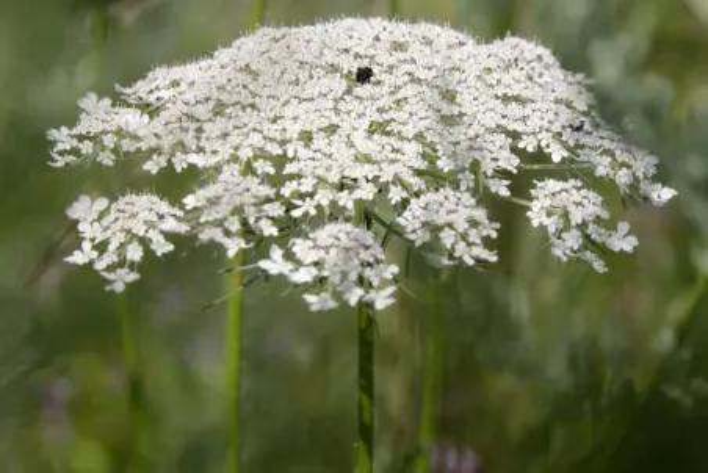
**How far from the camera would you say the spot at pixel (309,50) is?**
about 22.0 cm

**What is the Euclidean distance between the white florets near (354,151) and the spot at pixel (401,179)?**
about 0.7 cm

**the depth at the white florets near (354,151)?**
about 20.1 cm

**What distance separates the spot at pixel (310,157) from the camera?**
about 20.1 cm

